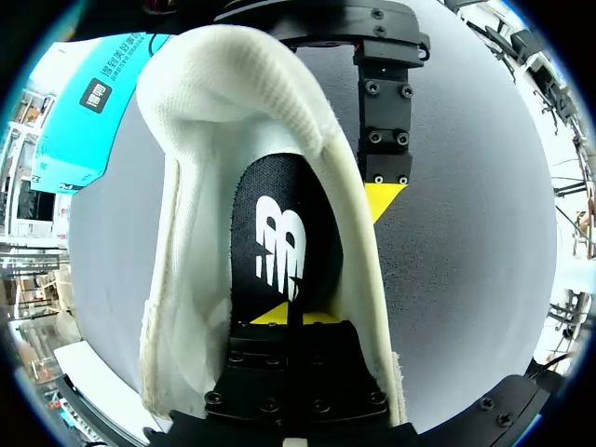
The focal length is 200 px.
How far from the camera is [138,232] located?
0.168 metres

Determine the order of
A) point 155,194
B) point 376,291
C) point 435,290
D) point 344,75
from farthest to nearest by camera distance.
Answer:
point 155,194 > point 344,75 > point 435,290 > point 376,291

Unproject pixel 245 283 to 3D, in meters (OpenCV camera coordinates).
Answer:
(-0.030, 0.033, 0.111)

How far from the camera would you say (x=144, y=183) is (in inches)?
6.65

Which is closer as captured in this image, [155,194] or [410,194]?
[410,194]

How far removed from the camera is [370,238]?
65 millimetres

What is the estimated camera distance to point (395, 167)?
70 mm

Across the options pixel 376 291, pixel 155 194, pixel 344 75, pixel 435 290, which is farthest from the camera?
pixel 155 194

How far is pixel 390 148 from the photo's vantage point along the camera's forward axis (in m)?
0.068

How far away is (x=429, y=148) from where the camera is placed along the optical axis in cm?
12.1

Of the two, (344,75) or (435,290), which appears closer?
(435,290)

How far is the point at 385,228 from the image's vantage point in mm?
126

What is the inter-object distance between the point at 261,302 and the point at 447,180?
6.37 inches

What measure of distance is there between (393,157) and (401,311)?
11.0 cm

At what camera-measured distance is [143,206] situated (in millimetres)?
167

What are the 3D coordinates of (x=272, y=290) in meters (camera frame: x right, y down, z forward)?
(-0.014, 0.036, 0.110)

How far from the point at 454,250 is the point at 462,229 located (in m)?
0.018

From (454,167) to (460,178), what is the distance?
10 millimetres

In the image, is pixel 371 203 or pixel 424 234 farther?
pixel 424 234

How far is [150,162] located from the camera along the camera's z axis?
16.9cm

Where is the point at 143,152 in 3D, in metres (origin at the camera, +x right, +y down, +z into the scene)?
(-0.187, -0.093, 0.174)

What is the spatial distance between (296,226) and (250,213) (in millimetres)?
26

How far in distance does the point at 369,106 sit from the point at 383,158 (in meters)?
0.022
